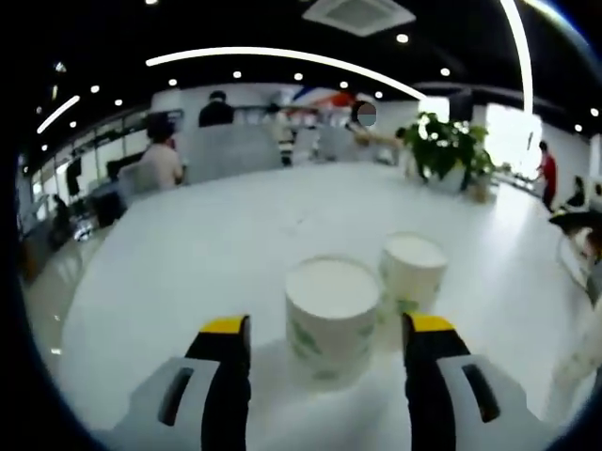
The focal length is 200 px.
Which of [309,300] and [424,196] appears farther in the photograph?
[424,196]

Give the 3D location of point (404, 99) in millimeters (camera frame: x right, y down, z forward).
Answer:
(2646, -4167, 4922)

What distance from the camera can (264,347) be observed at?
0.480 ft

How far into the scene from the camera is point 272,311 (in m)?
0.18

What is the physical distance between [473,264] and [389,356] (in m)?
0.22

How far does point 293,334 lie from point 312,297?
2.9cm

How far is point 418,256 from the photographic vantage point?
12.6cm

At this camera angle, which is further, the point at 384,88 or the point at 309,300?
the point at 384,88

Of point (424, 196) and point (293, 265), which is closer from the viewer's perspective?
point (293, 265)

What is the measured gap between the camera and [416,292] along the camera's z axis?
124 mm

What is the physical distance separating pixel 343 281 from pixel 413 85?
5.90 m

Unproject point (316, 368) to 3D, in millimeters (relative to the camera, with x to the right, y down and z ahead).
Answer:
(-3, 86, 104)

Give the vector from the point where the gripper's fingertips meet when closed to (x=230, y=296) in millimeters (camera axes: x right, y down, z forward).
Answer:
(-98, 22, 75)

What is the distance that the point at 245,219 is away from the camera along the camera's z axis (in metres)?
0.39

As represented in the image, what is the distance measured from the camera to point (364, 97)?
5.13m

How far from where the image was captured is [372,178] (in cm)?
74.8

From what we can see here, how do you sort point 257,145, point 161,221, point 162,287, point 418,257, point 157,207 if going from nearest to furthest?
point 418,257 → point 162,287 → point 161,221 → point 157,207 → point 257,145

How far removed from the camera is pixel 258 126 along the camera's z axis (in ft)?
2.75

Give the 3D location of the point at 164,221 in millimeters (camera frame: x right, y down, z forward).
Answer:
(-389, -24, 385)

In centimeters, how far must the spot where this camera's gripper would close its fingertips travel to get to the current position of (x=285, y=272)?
12.5

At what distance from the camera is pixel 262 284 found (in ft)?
0.72

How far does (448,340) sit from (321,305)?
63 millimetres

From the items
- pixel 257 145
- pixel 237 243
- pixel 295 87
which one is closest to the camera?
pixel 237 243

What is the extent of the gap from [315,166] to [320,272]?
947 mm

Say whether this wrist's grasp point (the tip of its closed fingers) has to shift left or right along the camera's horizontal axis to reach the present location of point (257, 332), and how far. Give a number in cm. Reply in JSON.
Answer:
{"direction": "left", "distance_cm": 5.6}

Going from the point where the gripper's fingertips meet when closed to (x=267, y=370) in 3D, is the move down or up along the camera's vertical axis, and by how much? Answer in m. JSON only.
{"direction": "down", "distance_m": 0.059}

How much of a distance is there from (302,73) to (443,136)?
527.1cm
